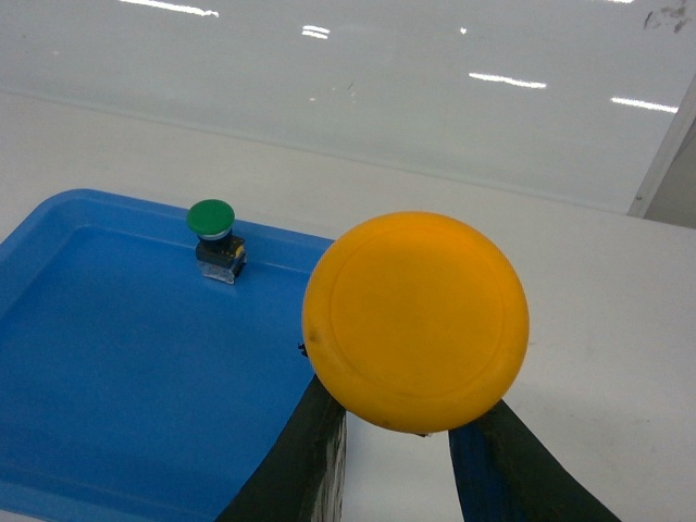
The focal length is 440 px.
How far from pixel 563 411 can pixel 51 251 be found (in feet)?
1.565

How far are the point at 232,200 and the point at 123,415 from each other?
0.241m

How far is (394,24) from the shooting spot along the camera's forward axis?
464 millimetres

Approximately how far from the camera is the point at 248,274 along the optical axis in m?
0.404

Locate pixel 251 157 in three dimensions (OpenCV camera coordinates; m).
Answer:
(-0.124, -0.138, 0.520)

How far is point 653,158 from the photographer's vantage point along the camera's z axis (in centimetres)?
49.6

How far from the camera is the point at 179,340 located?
1.184 ft

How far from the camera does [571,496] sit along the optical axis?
62 mm

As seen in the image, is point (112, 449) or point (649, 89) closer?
point (112, 449)

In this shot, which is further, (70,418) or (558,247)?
(558,247)

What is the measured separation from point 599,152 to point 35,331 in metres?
0.599

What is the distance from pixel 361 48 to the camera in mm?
482

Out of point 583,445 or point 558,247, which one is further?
point 558,247

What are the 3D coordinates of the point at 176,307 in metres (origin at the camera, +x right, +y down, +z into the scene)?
(-0.156, 0.031, 0.380)

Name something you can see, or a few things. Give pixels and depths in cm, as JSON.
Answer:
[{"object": "yellow button", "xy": [415, 320], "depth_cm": 6.9}]

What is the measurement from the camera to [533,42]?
45.5cm

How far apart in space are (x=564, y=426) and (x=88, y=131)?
0.604 meters

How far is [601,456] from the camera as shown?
0.334 meters
